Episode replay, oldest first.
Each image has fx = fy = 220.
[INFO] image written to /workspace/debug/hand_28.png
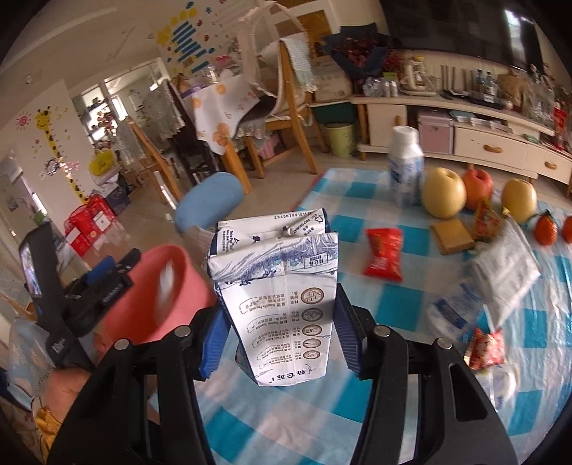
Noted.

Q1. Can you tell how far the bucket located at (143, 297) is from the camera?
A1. That's 36.9 cm.

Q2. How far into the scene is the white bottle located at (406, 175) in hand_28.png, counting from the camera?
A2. Around 29.5 cm.

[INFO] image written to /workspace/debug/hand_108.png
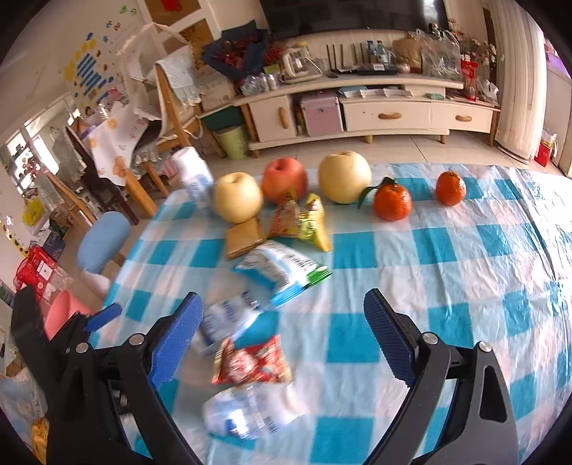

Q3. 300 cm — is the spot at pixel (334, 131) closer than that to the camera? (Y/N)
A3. Y

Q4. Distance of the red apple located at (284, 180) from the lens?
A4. It's about 31.9 cm away.

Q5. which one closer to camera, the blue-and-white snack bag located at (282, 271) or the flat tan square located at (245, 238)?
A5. I'd say the blue-and-white snack bag.

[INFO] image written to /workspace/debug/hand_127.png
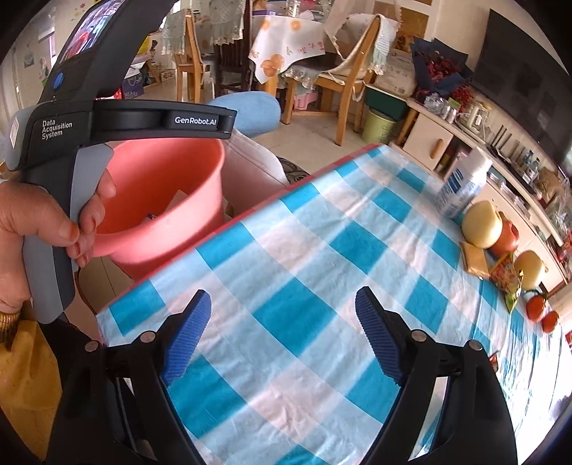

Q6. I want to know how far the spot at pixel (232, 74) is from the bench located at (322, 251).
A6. 163.5 cm

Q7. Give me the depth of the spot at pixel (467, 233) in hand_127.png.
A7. Looks like 26.7 cm.

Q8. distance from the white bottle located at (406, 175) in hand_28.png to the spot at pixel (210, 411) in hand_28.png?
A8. Somewhere around 42.2 cm.

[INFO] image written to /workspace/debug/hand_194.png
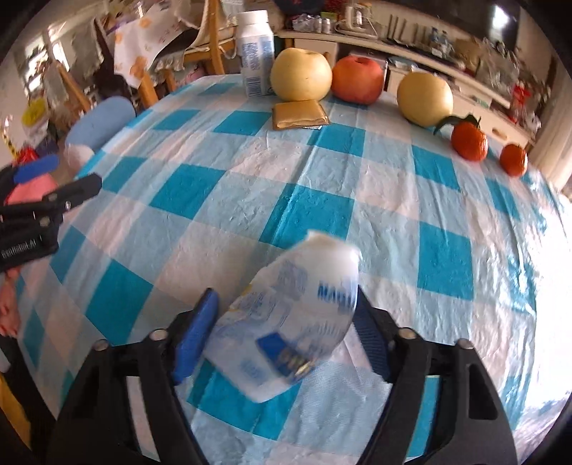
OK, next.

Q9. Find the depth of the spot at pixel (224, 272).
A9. Depth: 13.3 cm.

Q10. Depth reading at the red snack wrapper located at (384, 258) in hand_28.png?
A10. That's 25.5 cm.

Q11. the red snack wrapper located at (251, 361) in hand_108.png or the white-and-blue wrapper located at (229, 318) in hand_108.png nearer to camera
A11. I'd say the red snack wrapper.

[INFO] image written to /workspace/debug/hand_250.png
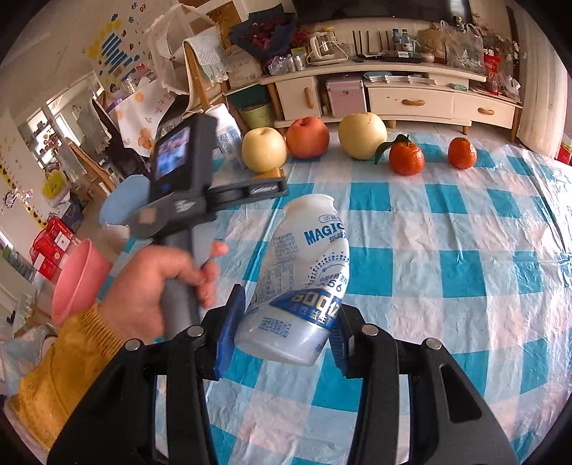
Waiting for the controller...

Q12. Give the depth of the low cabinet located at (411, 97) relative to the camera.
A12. Depth: 91.8 cm.

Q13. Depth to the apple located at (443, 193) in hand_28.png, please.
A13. Maybe 25.7 cm.

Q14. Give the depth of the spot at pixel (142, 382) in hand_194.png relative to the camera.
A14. 4.4 cm from the camera.

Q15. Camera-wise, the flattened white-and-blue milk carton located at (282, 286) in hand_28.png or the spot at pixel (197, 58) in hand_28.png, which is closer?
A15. The closer one is the flattened white-and-blue milk carton located at (282, 286) in hand_28.png.

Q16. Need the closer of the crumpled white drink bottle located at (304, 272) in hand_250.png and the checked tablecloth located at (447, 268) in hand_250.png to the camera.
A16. I'd say the crumpled white drink bottle.

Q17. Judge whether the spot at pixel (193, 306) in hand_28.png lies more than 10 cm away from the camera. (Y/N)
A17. Y

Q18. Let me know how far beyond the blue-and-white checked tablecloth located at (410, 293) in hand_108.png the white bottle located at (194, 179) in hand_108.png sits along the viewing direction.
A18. It's 11.6 cm deeper.

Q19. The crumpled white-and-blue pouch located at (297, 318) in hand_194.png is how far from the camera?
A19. 9.0 cm, roughly.

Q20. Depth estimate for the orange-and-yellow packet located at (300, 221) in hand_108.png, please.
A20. It's roughly 27.1 cm from the lens.

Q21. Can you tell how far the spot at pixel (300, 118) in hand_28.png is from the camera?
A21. The depth is 121.9 cm.

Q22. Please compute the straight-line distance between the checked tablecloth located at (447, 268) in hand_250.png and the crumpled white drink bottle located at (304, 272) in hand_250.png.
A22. roughly 18.1 cm

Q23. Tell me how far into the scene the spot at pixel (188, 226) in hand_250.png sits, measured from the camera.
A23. It's 15.7 cm away.

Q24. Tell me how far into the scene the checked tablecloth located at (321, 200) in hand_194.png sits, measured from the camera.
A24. I'd estimate 16.1 cm.

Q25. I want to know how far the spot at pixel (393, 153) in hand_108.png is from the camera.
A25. Approximately 111.6 cm.

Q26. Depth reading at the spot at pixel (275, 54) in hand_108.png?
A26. 103.9 cm.

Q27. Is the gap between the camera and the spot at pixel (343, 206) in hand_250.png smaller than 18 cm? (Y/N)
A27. N

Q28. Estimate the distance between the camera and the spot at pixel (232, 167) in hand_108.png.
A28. Around 146.9 cm.

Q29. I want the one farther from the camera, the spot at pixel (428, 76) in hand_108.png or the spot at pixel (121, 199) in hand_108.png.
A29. The spot at pixel (121, 199) in hand_108.png is farther.

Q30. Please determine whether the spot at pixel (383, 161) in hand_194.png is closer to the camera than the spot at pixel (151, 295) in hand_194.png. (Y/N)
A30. N

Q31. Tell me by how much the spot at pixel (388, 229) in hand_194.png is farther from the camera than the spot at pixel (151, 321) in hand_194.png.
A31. About 2.9 cm further away.

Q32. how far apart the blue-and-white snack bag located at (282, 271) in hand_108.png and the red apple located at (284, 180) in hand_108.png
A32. 14.6 cm

